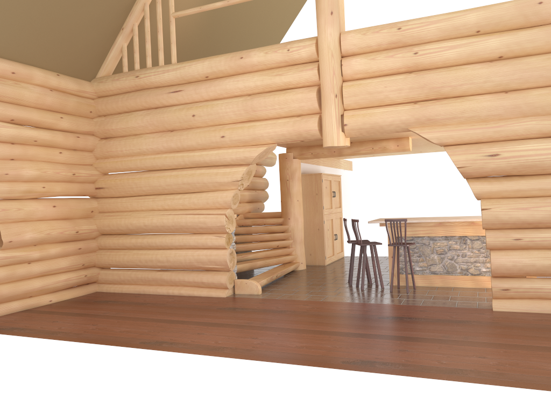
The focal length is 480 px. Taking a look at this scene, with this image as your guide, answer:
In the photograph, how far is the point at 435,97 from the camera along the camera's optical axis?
736 centimetres

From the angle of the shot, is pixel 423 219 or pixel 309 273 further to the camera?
pixel 309 273

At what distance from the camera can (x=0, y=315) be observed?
8.01 metres

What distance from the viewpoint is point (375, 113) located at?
764 centimetres

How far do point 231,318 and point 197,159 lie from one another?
3.25 metres

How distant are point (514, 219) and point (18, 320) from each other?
776cm

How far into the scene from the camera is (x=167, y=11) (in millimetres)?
10405

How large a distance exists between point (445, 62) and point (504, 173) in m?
1.91

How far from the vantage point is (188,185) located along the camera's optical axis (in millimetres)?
9175

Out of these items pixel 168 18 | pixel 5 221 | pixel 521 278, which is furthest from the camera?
pixel 168 18

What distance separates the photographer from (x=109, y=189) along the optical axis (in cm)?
993

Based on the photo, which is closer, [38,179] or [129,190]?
[38,179]

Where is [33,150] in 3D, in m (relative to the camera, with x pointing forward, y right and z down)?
(8.65, -4.39, -1.01)

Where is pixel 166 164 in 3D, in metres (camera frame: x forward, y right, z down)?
(9.33, -2.13, -0.83)

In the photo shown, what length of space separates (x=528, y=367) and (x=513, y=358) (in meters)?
0.24

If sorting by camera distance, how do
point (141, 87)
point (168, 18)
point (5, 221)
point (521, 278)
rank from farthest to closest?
1. point (168, 18)
2. point (141, 87)
3. point (5, 221)
4. point (521, 278)

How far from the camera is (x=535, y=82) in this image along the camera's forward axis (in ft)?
22.3

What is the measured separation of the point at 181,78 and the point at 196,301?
4.23 m

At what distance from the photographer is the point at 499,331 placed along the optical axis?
232 inches

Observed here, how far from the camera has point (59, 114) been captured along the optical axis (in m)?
9.19

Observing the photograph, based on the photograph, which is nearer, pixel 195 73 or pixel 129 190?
pixel 195 73

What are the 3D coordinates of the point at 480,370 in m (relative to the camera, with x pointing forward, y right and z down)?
(4.65, 2.00, 1.60)

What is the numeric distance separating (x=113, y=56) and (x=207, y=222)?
4140mm
